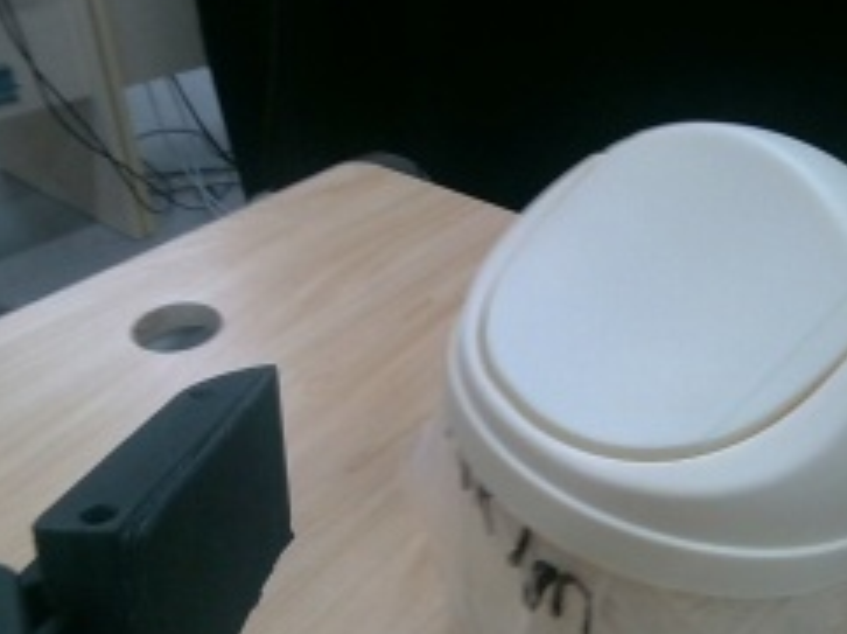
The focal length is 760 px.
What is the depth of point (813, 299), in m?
0.16
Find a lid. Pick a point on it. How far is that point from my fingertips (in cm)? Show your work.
Where the fingertips would meet: at (562, 415), depth: about 11.4 cm
Lid: at (705, 285), depth: about 17.7 cm
Ahead = object depth - fingertip depth = 17.7 - 11.4 = 6.3 cm
Right of the fingertips: about 3.9 cm
Down from the fingertips: about -2.6 cm
Total distance = sqrt(ahead^2 + right^2 + down^2) = sqrt(6.3^2 + 3.9^2 + (-2.6)^2) = 7.9 cm
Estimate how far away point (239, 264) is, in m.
0.50
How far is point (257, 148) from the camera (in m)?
1.46
